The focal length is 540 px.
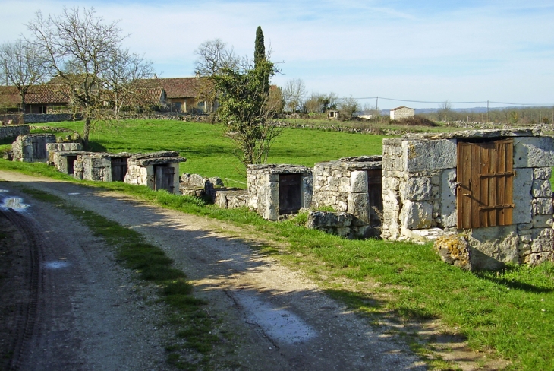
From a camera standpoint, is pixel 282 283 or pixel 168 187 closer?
pixel 282 283

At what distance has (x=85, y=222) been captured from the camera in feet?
40.7

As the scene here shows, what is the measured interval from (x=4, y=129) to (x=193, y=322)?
34228 millimetres

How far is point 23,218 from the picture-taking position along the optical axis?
12656mm

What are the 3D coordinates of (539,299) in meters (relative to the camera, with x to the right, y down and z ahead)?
(3.97, 1.73, 8.18)

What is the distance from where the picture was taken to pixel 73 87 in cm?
3070

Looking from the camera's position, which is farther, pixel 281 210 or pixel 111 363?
pixel 281 210

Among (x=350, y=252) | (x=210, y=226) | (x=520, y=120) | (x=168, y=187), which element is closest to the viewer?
(x=350, y=252)

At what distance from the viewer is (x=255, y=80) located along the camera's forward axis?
25.1 meters

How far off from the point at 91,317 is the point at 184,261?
2.59 meters

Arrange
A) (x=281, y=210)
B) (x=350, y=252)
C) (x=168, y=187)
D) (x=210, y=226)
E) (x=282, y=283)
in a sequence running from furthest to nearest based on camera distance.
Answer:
(x=168, y=187), (x=281, y=210), (x=210, y=226), (x=350, y=252), (x=282, y=283)

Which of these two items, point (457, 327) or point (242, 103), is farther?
point (242, 103)

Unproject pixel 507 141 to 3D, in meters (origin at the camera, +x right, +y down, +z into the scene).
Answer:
(4.58, -0.87, 10.75)

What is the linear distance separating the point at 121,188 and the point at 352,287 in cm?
1158

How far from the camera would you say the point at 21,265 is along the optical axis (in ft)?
29.1

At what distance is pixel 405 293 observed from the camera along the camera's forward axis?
304 inches

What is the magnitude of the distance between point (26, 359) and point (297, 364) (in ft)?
9.37

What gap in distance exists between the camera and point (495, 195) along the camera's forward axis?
10.7 metres

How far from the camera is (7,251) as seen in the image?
31.6 feet

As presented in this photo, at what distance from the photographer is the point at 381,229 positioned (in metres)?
12.2

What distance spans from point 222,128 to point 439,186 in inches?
665

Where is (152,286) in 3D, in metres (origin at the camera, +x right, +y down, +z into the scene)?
(-1.84, 1.49, 8.02)

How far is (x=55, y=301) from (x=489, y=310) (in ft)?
19.1
